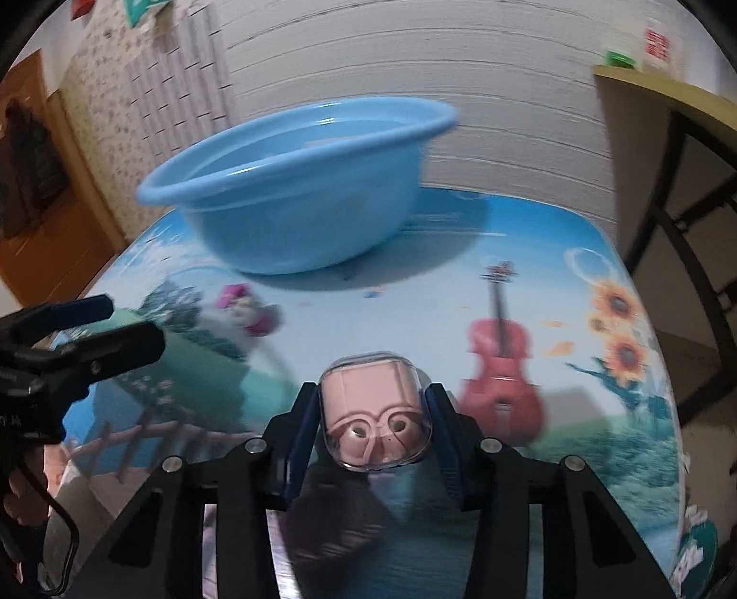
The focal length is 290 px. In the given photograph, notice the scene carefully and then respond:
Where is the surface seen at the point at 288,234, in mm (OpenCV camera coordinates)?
(-46, -38, 162)

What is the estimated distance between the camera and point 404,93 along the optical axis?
0.517 meters

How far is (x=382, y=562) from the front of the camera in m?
0.078

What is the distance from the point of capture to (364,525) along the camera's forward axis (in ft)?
0.299

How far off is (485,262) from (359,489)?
166 mm

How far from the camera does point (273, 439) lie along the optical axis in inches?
3.05

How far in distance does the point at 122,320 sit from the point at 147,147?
1.218m

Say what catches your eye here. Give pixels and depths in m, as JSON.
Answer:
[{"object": "pink earbud case", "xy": [374, 411], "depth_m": 0.096}]

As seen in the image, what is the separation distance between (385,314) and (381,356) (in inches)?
2.14

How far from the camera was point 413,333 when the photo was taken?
0.158 metres

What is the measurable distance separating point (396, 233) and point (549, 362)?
150 millimetres

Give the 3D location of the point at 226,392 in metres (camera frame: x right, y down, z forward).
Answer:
(-0.079, 0.051, 0.142)

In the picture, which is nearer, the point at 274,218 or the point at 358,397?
the point at 358,397

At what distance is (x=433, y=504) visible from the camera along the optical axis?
0.310 ft

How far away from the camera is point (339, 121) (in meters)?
0.285

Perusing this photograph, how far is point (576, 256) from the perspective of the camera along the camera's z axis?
19.4 centimetres

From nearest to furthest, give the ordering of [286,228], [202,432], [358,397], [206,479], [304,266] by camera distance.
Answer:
[206,479]
[358,397]
[202,432]
[286,228]
[304,266]

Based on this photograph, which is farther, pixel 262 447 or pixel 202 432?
pixel 202 432
